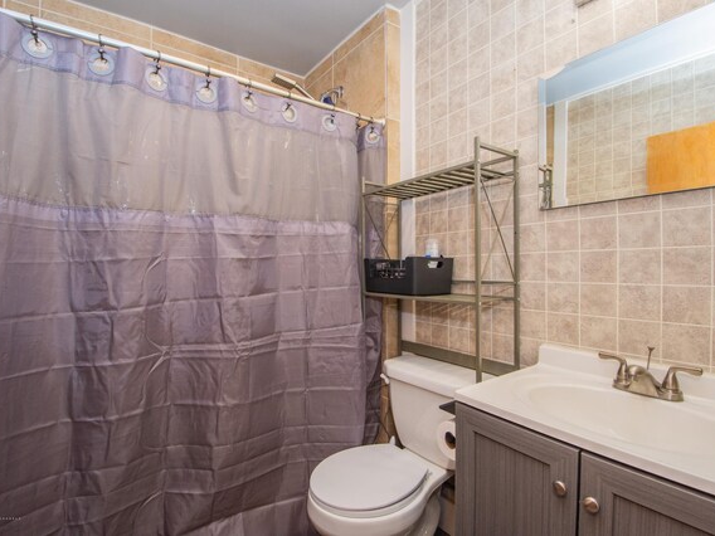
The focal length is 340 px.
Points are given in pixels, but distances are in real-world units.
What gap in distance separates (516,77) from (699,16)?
47 cm

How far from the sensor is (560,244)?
1135mm

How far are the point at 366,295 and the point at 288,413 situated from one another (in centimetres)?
60

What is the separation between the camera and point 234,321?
1258 millimetres

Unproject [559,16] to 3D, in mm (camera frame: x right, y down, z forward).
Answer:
(661, -823, 1137)

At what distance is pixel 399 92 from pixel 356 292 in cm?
100

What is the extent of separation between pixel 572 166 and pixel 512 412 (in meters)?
0.80

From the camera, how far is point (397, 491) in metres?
1.11

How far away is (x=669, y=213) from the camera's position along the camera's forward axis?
0.93 meters

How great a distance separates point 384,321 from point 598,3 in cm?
136

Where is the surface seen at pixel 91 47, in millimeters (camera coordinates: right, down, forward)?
(-845, -700, 1064)

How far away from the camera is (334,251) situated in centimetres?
149

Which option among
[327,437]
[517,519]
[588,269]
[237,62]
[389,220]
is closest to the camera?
[517,519]

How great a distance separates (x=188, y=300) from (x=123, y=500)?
2.19 feet

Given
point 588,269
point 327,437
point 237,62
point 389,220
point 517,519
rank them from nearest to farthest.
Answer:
point 517,519 → point 588,269 → point 327,437 → point 389,220 → point 237,62

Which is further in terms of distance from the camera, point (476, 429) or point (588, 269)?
point (588, 269)

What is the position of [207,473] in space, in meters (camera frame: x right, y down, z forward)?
(-0.54, 0.74, 1.22)

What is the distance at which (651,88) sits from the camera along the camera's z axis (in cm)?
97

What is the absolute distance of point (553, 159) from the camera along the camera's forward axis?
3.81 ft

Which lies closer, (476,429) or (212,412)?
(476,429)

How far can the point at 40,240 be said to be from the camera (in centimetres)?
99

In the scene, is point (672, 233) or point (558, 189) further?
point (558, 189)

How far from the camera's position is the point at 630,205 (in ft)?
3.26
